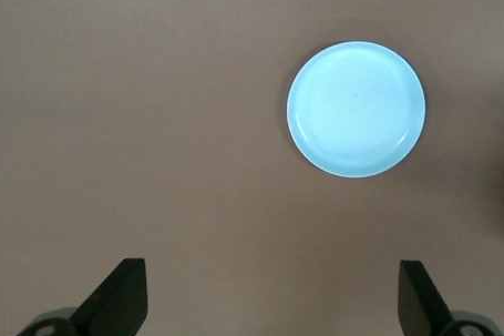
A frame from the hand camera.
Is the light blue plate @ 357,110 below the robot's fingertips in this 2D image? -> no
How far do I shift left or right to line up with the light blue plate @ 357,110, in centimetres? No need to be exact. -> right 9
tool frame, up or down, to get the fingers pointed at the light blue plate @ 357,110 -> up
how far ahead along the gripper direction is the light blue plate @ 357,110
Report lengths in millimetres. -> 434
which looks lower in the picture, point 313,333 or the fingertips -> point 313,333
